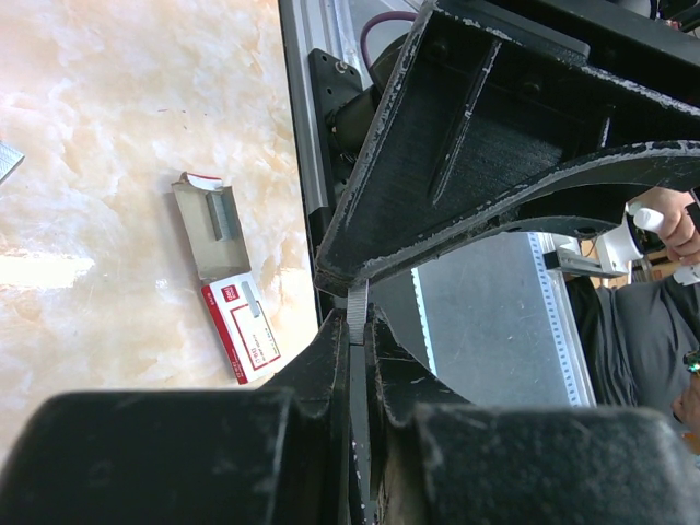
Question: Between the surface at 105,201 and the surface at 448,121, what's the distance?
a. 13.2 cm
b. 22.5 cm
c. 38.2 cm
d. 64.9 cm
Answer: b

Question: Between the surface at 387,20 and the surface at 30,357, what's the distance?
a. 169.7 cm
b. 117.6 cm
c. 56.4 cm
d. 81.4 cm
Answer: c

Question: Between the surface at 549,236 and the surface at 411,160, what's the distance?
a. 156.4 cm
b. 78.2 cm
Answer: b

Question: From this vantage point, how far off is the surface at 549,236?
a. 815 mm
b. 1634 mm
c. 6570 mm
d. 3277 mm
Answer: a

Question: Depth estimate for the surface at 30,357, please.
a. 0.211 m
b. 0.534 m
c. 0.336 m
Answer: a

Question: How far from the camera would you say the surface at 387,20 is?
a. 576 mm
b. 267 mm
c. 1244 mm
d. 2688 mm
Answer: a

